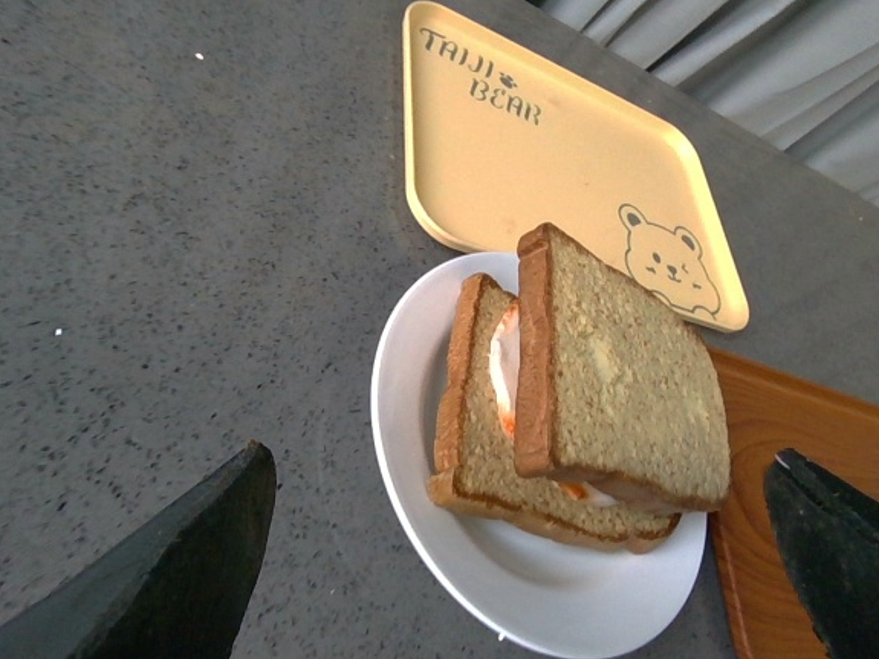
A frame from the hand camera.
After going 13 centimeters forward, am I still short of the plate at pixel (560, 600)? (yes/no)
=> no
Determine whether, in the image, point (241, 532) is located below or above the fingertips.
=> below
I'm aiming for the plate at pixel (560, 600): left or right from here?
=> right
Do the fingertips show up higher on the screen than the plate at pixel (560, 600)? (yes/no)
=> yes
